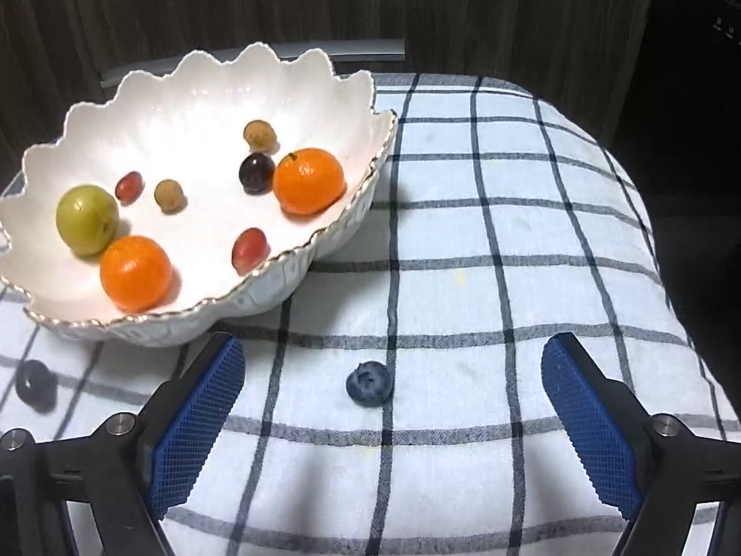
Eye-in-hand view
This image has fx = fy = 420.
**Give the 3D distance separating the white scalloped bowl at 167,127 and the green fruit at 87,220.**
13.7 cm

**Please work out how wide the blueberry at 368,385 is.**
Something like 2.2 cm.

**Between the checked cloth at 525,224 and the blueberry at 368,385, what's the distance?**
They're about 15.1 cm apart.

